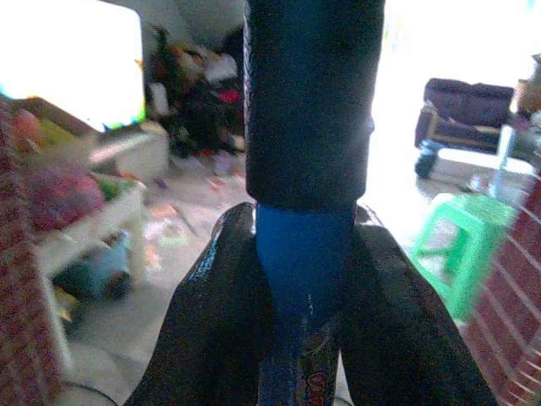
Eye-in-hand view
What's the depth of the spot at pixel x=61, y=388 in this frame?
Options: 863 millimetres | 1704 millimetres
863 millimetres

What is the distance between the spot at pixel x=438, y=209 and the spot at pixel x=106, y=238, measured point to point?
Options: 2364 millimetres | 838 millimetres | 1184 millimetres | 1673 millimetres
1184 millimetres

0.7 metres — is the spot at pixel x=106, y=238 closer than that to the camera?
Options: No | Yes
No

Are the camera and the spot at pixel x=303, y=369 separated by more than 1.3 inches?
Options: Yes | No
Yes

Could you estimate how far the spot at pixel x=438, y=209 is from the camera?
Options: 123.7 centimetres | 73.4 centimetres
123.7 centimetres

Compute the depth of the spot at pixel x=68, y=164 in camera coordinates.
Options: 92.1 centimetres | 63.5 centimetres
92.1 centimetres

